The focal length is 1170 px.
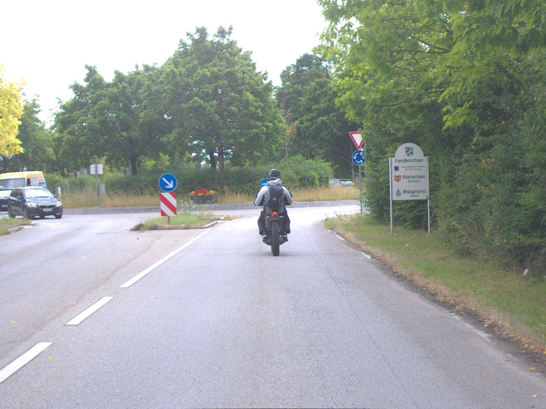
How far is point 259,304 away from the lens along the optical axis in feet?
47.3

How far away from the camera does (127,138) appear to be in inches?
2807

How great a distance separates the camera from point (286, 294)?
1564 cm

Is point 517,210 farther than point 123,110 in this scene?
No

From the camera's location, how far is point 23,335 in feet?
37.4

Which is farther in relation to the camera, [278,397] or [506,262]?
[506,262]

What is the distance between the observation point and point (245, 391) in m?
8.39

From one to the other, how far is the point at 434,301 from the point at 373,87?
13.1m

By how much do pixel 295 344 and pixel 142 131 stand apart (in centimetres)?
5551

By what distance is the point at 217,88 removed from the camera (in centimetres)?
6075

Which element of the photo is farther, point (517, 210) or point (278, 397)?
point (517, 210)

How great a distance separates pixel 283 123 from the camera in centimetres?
6219

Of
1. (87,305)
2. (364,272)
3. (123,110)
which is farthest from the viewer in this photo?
(123,110)

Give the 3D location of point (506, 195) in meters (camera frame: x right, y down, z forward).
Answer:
(3.94, -0.14, 19.74)

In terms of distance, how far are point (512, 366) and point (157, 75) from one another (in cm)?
5437

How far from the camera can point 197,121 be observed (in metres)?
67.8

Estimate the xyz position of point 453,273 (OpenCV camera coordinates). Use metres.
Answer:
(2.80, 1.06, 18.18)

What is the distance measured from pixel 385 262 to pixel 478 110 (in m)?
3.54

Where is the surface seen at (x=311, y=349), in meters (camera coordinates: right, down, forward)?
(0.35, 1.32, 10.73)

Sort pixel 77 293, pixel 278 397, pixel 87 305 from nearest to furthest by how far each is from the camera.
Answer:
pixel 278 397 < pixel 87 305 < pixel 77 293

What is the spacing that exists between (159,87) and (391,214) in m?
27.3

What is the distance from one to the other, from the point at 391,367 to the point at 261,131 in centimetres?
5155

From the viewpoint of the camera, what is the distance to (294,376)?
9042 millimetres
